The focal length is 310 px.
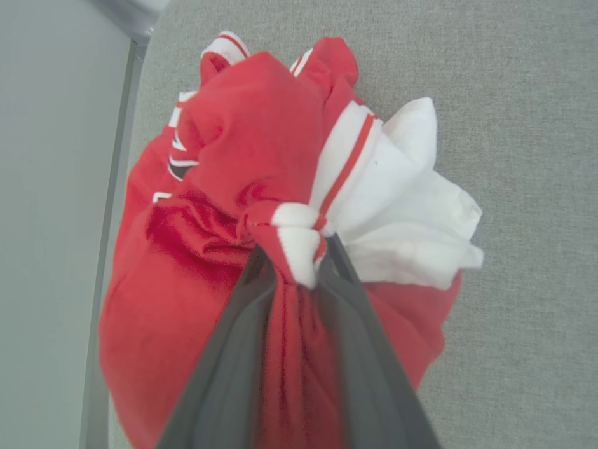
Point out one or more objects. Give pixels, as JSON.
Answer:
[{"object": "garment", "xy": [237, 161]}]

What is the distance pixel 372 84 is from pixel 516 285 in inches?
6.34

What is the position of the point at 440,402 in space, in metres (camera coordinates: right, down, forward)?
(0.087, 0.111, 0.190)

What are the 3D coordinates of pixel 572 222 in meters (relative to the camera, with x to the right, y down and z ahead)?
(0.168, -0.001, 0.180)

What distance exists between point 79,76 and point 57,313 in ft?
1.213

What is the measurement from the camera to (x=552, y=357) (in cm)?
17.8

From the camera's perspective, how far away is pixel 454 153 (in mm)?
196

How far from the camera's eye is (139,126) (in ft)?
0.838

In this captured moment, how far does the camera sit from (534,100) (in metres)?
0.190

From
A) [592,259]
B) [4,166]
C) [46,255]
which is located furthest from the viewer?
[46,255]

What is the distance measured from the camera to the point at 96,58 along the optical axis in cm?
49.9

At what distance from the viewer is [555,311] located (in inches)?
7.04

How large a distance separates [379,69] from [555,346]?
210 mm

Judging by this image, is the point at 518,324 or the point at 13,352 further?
the point at 13,352

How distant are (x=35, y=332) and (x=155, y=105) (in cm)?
42.4

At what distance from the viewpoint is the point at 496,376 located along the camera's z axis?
184 millimetres

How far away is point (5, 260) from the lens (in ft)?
1.328
